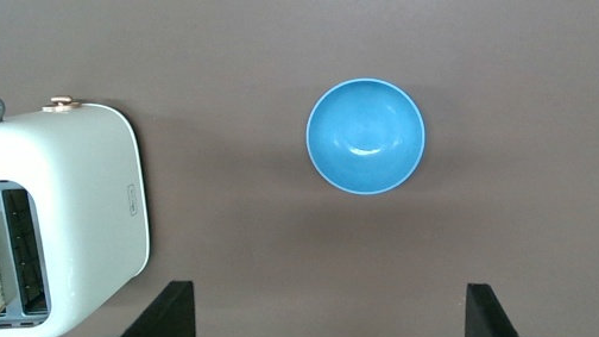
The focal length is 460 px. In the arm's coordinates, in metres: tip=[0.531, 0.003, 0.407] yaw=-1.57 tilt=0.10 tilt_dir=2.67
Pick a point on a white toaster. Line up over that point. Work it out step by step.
White toaster: at (52, 223)
Spot straight below the gripper: (367, 113)
Error right in the picture ~ -0.292 m
Error up in the picture ~ -0.075 m
Picture right, in the arm's axes = (cos(yaw), sin(yaw)) = (cos(-1.57), sin(-1.57)) = (0.001, -1.000)
Picture up, in the arm's axes = (-sin(yaw), cos(yaw)) = (1.000, 0.001)
Move = error right * picture right + error up * picture up = -0.292 * (0.001, -1.000) + (-0.075) * (1.000, 0.001) = (-0.075, 0.292) m
Goal = tip + move = (0.531, 0.003) + (-0.075, 0.292) = (0.456, 0.295) m
Length of the move = sqrt((-0.075)**2 + 0.292**2) = 0.301 m
Lined up before moving (within 0.02 m)? 0.301 >= 0.02, so no
